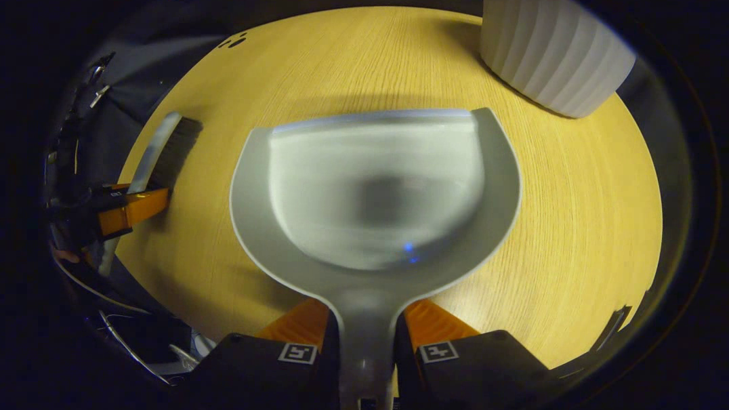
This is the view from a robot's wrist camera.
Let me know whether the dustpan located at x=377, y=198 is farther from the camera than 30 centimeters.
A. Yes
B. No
B. No
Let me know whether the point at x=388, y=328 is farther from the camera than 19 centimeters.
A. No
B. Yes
A. No
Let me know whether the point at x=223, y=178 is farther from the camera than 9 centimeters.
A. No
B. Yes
B. Yes
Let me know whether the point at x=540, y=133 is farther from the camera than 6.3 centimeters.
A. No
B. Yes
B. Yes
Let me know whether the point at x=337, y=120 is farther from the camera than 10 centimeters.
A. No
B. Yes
B. Yes
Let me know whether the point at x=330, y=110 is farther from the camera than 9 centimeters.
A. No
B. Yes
B. Yes
